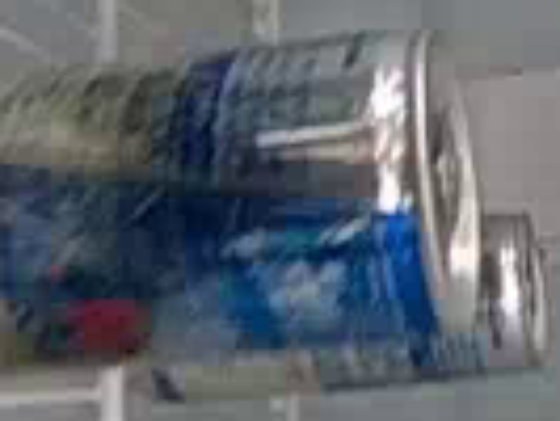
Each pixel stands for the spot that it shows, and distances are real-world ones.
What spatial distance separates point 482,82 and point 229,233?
13.04 inches

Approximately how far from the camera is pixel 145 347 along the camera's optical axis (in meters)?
0.154

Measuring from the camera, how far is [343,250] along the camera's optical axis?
5.42 inches

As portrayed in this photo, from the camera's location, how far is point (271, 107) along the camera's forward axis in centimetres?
14.4

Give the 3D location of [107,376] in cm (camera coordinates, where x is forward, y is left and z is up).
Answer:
(30.1, 5.2, -5.2)

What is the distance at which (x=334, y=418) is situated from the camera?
0.463 m

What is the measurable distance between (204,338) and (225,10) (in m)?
0.353

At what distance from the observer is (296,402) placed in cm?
46.9

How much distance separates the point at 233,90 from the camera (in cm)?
14.9

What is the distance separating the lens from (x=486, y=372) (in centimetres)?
27.8

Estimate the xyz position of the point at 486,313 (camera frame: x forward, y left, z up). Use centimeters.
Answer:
(26.5, -6.1, -3.1)

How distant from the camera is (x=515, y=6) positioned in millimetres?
467

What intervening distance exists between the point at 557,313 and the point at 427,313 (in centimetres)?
31.2

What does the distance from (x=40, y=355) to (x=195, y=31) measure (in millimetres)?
321

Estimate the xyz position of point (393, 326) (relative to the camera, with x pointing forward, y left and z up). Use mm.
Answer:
(145, -18, -18)

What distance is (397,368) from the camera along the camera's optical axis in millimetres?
282

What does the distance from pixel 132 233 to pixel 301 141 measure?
2.9 centimetres

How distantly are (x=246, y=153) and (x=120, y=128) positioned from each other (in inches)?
0.86
